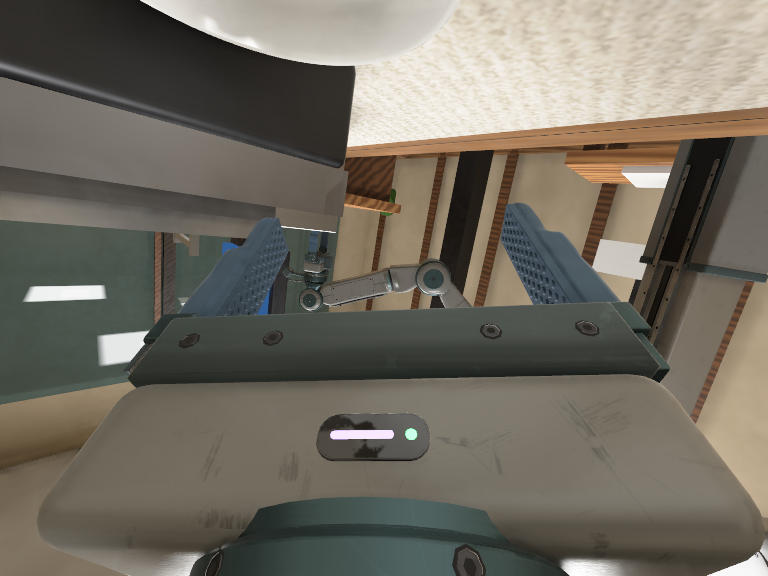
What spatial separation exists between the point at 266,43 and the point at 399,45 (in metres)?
0.08

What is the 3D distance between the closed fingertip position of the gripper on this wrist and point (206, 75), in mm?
157

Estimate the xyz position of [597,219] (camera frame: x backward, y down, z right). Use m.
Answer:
(-2.570, -0.556, 1.734)

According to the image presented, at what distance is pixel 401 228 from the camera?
4327 mm

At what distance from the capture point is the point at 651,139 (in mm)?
362

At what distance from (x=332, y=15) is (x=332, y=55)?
0.02 meters

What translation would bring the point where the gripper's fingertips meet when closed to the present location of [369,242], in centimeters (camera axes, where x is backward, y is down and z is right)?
(-467.0, -66.4, -22.5)

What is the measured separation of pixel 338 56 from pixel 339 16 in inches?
0.68

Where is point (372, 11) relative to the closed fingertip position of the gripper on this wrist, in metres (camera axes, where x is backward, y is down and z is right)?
(0.001, -0.110, -0.009)

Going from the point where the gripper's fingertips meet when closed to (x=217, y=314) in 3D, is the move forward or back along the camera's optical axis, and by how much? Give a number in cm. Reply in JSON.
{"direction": "back", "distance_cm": 5.7}

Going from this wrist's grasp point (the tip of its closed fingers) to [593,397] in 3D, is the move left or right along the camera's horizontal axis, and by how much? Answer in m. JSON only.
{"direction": "right", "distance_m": 0.034}

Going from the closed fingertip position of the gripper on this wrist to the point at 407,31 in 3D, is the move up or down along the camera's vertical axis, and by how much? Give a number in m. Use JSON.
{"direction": "up", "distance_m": 0.092}

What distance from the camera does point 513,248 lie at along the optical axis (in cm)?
14.1

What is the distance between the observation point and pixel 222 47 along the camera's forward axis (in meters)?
0.20

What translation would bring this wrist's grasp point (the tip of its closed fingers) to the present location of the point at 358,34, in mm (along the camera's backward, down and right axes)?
(-8, -105, -17)

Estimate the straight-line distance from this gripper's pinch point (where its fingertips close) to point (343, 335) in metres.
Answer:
0.10

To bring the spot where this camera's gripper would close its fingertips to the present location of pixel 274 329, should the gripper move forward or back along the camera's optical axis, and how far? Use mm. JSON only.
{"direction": "back", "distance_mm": 84}

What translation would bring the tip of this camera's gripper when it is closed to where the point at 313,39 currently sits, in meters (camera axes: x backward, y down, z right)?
(-0.017, -0.110, -0.043)

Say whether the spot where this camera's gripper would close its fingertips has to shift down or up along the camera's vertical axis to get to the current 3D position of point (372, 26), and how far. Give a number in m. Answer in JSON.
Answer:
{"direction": "up", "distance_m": 0.105}

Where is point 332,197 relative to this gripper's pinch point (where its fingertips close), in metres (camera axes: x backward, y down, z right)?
(-0.117, -0.049, -0.049)
